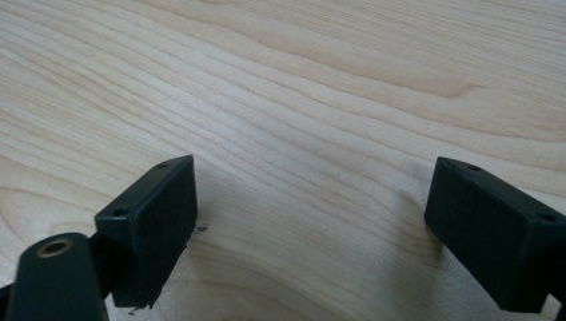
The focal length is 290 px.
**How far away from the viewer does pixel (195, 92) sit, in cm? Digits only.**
12.9

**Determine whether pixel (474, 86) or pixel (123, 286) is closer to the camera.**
pixel (123, 286)

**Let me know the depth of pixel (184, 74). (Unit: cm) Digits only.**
13.4

